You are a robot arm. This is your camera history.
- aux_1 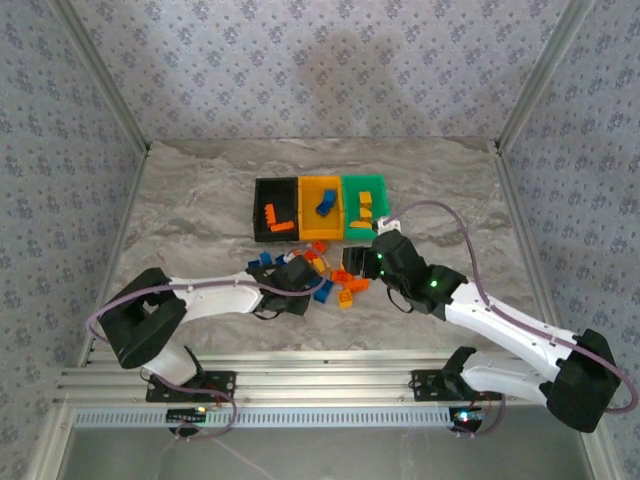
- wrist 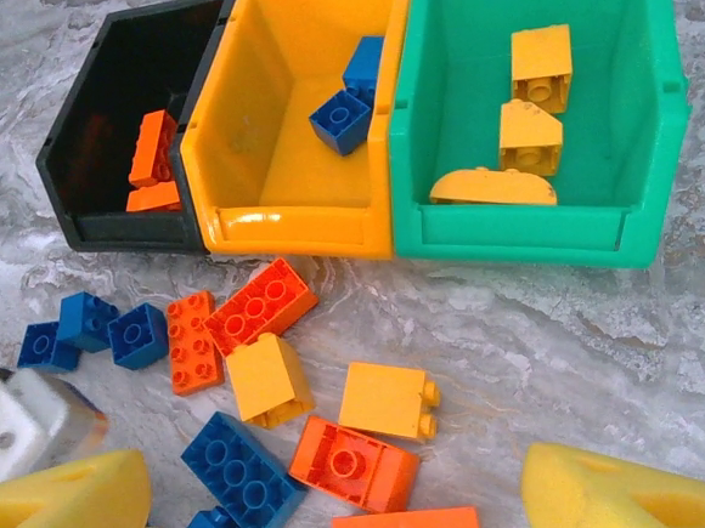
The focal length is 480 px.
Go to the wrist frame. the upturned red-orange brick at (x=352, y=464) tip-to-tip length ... 60 millimeters.
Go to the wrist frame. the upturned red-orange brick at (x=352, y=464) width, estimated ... 33 millimeters.
